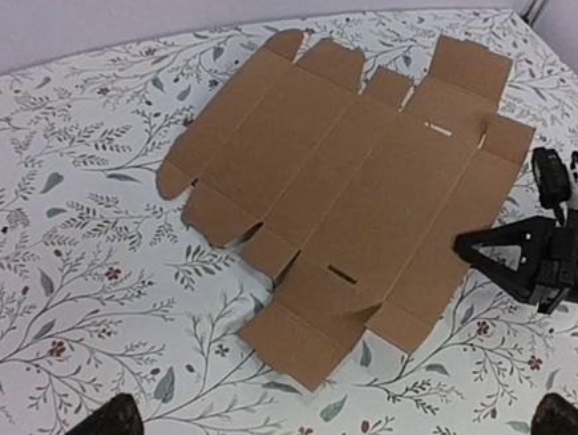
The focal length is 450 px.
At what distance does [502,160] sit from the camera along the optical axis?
39.0 centimetres

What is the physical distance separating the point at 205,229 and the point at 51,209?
170 millimetres

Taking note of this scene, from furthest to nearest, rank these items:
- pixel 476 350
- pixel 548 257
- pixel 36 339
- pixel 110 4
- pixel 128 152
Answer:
1. pixel 110 4
2. pixel 128 152
3. pixel 476 350
4. pixel 36 339
5. pixel 548 257

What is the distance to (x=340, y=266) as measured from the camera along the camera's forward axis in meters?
0.398

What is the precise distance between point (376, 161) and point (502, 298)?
210mm

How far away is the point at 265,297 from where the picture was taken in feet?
1.395

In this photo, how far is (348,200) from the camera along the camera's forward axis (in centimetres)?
42.2

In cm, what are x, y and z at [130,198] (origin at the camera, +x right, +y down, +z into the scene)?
(-16.7, -1.8, 45.8)

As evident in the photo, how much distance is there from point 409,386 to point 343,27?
531 mm

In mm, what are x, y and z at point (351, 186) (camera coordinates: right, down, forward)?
(59, -29, 428)

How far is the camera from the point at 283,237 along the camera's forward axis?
428mm

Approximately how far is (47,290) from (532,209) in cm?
56.8

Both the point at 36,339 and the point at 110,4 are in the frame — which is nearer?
the point at 36,339

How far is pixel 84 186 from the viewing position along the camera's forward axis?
1.502 ft

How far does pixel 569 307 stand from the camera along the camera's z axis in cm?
45.6

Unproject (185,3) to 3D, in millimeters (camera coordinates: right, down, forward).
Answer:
(-149, -292, 570)

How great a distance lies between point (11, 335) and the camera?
366 millimetres

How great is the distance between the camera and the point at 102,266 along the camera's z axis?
0.417m

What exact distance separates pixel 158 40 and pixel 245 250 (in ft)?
1.147

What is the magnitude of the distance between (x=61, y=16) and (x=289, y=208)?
397mm

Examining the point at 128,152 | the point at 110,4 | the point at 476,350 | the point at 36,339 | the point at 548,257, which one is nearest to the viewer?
the point at 548,257

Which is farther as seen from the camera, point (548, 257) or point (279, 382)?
point (279, 382)

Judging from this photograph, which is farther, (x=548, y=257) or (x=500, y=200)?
(x=500, y=200)
